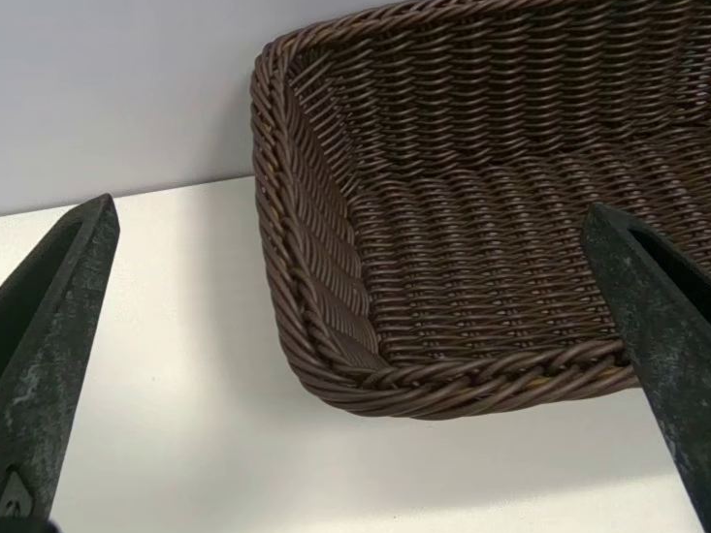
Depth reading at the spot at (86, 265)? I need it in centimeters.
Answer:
9.7
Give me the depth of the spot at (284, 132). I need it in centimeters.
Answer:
27.1
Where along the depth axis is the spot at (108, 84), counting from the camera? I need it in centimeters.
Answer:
32.5
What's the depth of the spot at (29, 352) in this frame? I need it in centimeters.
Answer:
7.7
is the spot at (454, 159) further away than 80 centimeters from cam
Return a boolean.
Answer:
False
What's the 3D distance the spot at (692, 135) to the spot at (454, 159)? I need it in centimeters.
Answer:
13.4
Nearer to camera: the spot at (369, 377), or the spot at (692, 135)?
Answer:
spot at (369, 377)
